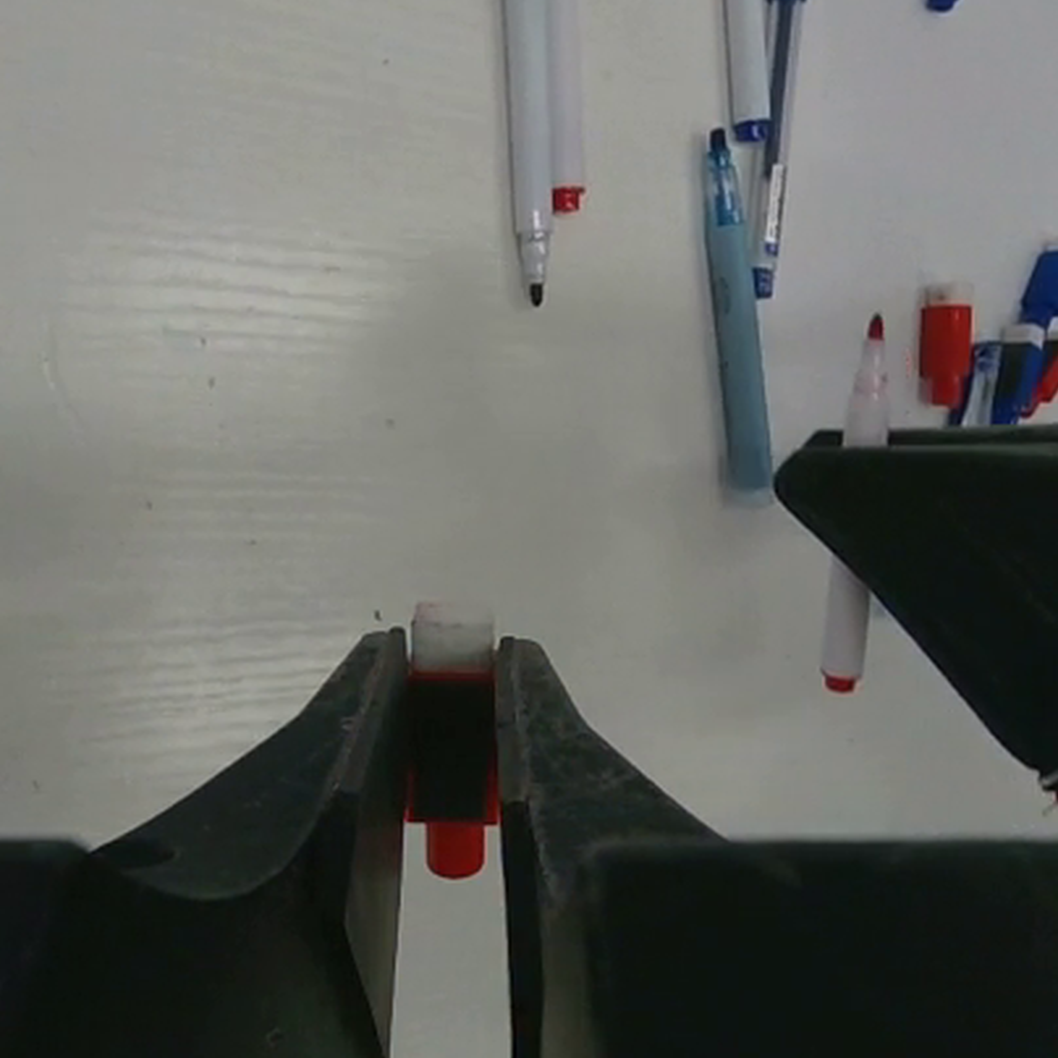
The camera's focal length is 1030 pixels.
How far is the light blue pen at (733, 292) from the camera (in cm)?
28.4
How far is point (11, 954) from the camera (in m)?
0.034
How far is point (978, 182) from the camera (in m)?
0.354
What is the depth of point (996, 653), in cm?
20.3
